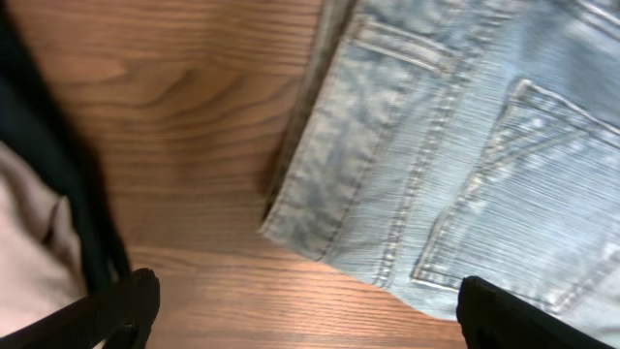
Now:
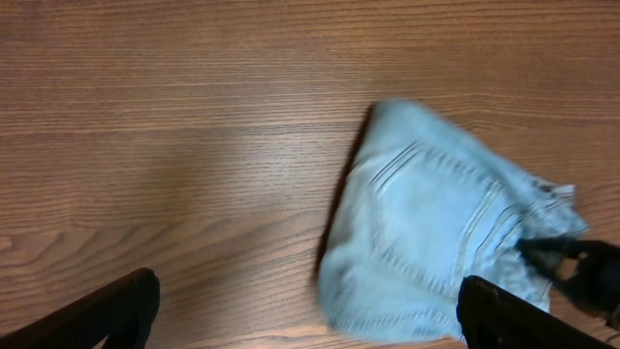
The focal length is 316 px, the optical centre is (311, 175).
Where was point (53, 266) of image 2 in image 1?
[178, 117]
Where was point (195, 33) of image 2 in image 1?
out of view
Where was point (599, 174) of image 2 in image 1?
out of view
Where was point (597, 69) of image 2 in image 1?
out of view
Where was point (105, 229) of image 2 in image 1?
[250, 75]
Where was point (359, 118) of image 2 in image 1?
out of view
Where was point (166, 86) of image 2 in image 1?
out of view
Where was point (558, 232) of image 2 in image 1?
out of view
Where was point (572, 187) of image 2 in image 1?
out of view
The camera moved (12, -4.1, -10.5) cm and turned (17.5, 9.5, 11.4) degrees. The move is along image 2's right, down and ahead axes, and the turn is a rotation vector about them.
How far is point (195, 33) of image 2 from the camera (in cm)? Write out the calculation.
Same point in image 1: out of view, so can't triangulate
Depth ≈ 31.2 cm
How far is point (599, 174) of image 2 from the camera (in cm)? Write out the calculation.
Same point in image 1: out of view, so can't triangulate
Depth ≈ 42.7 cm
